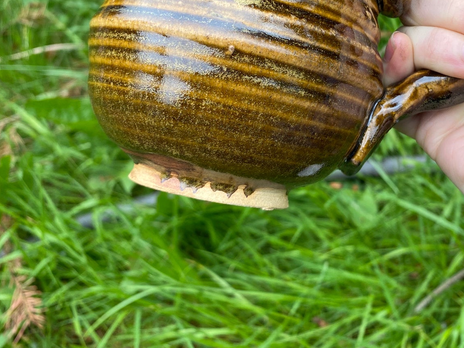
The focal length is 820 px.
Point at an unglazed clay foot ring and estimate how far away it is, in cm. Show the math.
Position in the image: (209, 191)
Edges: (128, 175), (287, 203)
Apparent size = √((287 − 128)² + (203 − 175)²) = 161 px
Actual size ≈ 4.9 cm
Distance = focal length × actual size ÷ apparent size = 820 × 4.9 ÷ 161 = 25.0 cm
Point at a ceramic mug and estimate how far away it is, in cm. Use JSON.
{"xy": [265, 0], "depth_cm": 23.0}
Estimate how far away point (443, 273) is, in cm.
37.1
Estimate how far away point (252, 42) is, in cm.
22.8
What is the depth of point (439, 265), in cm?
37.7
